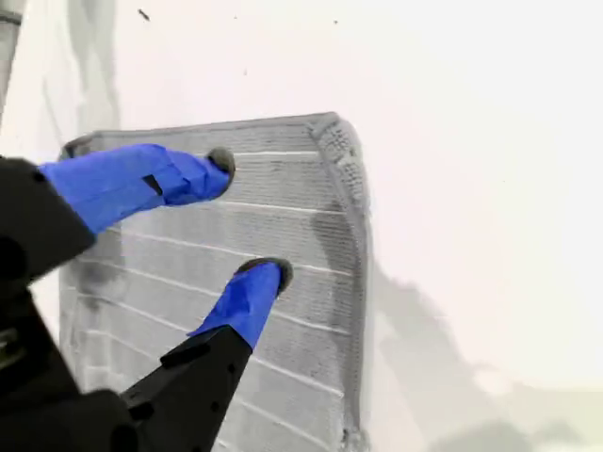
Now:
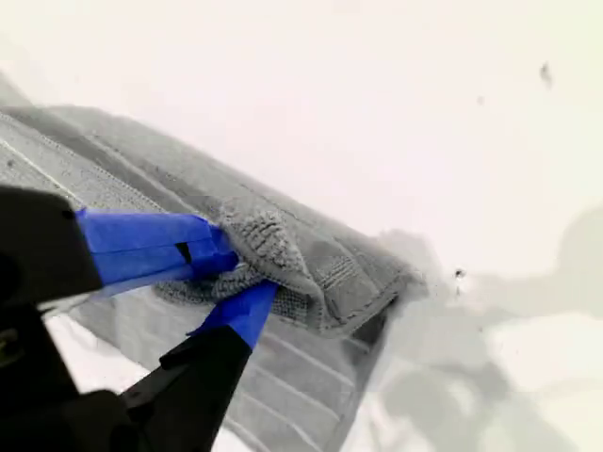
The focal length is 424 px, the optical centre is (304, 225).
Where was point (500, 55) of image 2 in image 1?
out of view
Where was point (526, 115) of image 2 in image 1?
out of view
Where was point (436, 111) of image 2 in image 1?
out of view
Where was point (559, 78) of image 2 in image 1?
out of view
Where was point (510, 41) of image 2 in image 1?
out of view
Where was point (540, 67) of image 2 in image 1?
out of view
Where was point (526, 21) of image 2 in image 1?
out of view
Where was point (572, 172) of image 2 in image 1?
out of view
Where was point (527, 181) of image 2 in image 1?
out of view
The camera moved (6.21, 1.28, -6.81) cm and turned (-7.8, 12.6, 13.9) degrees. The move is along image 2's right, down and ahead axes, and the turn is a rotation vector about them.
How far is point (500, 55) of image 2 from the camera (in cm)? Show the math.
Match in image 1: out of view, so can't triangulate
Depth ≈ 14.4 cm
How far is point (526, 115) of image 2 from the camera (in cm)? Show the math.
Match in image 1: out of view, so can't triangulate
Depth ≈ 14.7 cm
